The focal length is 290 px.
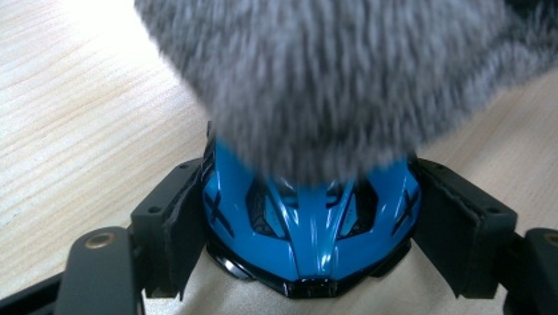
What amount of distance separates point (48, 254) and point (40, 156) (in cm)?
4.4

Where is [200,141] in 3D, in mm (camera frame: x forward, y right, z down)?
(121, -33, -7)

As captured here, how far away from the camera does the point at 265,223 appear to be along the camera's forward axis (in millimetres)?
76

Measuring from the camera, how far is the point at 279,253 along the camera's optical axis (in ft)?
0.239

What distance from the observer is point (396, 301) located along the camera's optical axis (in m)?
0.091

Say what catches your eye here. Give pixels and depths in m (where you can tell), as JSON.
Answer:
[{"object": "blue toy car", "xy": [309, 221], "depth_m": 0.074}, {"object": "grey cloth", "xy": [329, 79]}]

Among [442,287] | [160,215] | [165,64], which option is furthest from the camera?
[165,64]

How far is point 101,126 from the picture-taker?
125 millimetres

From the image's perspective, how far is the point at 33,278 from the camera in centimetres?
9.4

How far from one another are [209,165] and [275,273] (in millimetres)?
33

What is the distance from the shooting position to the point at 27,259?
0.097 m

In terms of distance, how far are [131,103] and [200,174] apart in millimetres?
76

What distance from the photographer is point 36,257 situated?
9.8 centimetres

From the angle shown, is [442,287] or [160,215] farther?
[442,287]

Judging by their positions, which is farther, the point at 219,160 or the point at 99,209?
the point at 99,209

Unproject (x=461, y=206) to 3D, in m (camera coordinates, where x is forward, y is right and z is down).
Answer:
(0.065, 0.041, 0.011)

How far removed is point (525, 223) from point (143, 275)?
0.411ft

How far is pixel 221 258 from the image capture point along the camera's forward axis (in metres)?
0.079
